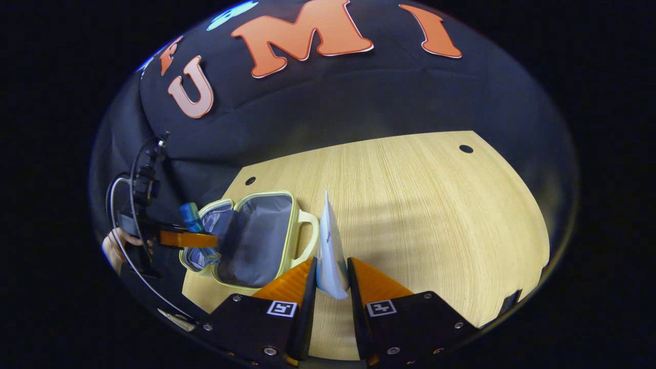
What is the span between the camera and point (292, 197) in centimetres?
38.0

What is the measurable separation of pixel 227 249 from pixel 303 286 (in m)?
0.370

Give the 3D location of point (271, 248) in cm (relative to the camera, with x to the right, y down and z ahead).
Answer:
(-13.3, 15.8, 34.7)

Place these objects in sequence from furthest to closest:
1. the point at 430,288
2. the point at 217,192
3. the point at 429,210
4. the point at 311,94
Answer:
the point at 217,192, the point at 311,94, the point at 429,210, the point at 430,288

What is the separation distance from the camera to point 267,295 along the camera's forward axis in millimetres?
75

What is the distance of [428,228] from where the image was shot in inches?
11.53

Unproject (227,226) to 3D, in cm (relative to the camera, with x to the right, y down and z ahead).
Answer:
(-27.2, 11.5, 37.2)

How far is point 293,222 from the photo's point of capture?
1.124 feet

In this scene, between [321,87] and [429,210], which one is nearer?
[429,210]

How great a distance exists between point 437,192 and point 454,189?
52 mm

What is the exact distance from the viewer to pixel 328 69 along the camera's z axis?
34.7cm

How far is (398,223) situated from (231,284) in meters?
0.426

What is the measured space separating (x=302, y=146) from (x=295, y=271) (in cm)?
57.8

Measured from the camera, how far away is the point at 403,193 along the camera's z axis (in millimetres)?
380

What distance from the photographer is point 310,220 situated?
360 mm

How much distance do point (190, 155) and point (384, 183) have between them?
869mm

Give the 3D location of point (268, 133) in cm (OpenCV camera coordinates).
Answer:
(-22.6, -24.0, 56.2)

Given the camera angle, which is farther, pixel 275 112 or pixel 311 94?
pixel 275 112

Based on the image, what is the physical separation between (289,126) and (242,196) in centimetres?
35.3

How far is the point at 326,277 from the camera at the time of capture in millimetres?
101

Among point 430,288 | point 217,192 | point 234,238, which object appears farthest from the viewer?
point 217,192

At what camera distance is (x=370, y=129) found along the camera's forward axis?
1.779ft

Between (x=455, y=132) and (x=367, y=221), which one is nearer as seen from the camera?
(x=367, y=221)
